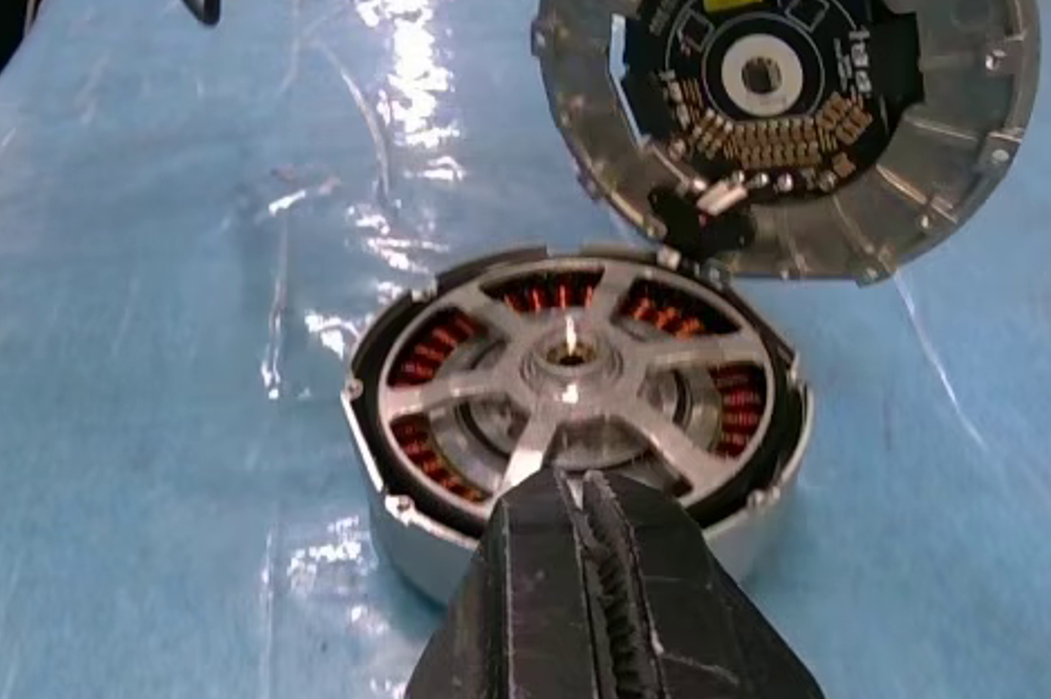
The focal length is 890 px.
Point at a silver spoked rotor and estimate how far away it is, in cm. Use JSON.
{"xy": [489, 303], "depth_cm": 19.3}
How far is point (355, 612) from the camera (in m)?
0.182
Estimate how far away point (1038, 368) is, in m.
0.223
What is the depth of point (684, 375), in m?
0.181
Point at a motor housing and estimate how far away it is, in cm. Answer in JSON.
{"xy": [442, 529], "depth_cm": 15.8}
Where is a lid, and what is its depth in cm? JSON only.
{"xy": [787, 68], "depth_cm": 17.6}
